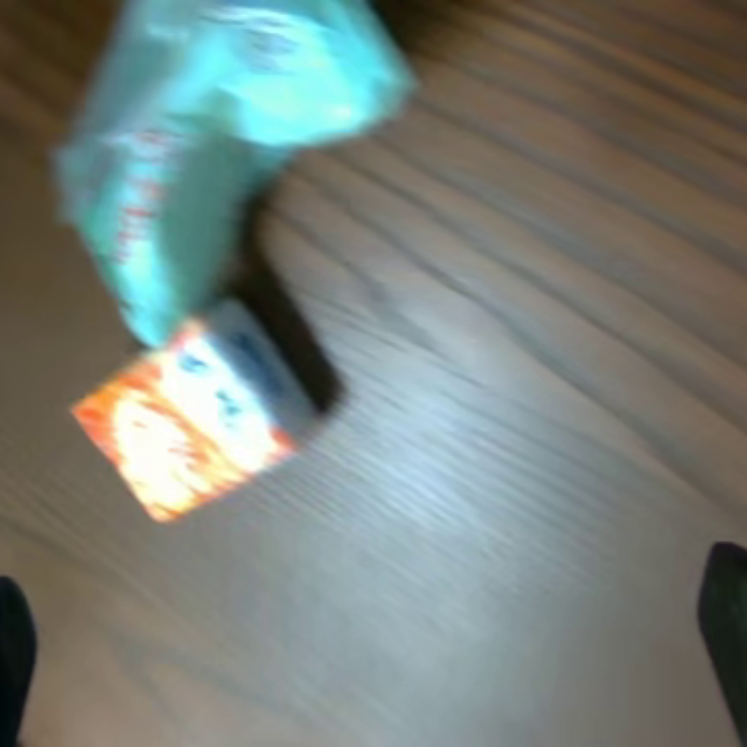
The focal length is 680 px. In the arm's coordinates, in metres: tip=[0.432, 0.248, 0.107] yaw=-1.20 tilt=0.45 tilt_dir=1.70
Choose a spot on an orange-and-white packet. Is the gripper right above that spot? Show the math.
Orange-and-white packet: pixel (200, 416)
Spot straight below the gripper: (516, 378)
Offset right in the picture: about -0.093 m
Offset up in the picture: about -0.019 m
Picture right, in the arm's axes = (cos(yaw), sin(yaw)) = (cos(-1.20), sin(-1.20)) = (0.362, -0.932)
Picture up, in the arm's axes = (-sin(yaw), cos(yaw)) = (0.932, 0.362)
Move = offset right * picture right + offset up * picture up = -0.093 * (0.362, -0.932) + (-0.019) * (0.932, 0.362) = (-0.051, 0.080) m
Target = tip + move = (0.432, 0.248) + (-0.051, 0.080) = (0.381, 0.328) m
Length of the move = sqrt((-0.051)^2 + 0.080^2) = 0.095 m
Lined up (within 0.02 m)? 0.095 >= 0.02, so no
